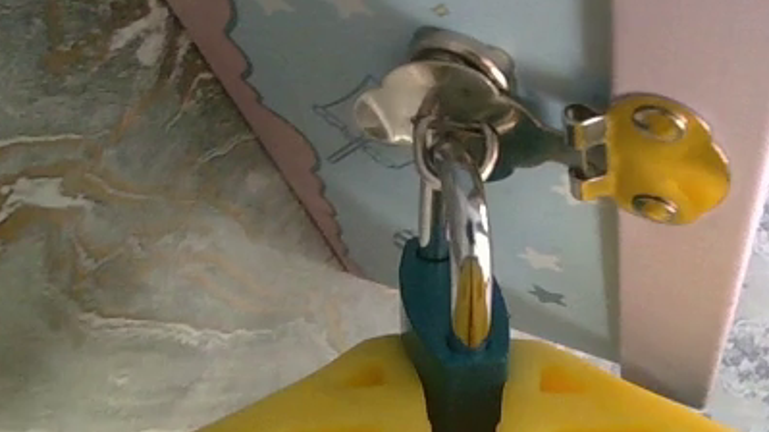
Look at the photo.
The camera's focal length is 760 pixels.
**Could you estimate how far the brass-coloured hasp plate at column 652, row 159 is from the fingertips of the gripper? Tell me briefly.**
Around 41 millimetres to the brass-coloured hasp plate at column 652, row 159.

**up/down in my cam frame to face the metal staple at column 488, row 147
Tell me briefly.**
It has to go up to point at the metal staple at column 488, row 147.

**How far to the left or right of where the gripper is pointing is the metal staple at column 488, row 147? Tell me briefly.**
3 millimetres right, roughly.

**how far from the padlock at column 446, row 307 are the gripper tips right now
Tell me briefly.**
19 millimetres from the fingertips.

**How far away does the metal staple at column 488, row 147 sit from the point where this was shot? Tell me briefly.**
The depth is 79 millimetres.

